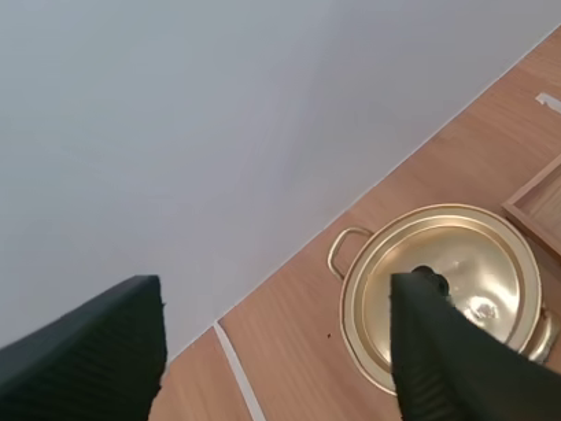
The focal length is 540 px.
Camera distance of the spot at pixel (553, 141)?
~520 mm
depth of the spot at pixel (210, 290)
~615 mm
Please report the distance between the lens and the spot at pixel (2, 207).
~456 mm
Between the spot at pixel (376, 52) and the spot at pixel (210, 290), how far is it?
~315 mm
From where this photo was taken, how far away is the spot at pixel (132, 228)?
~522 mm
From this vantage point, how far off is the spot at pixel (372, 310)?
~461 mm
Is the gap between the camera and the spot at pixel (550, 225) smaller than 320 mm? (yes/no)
no
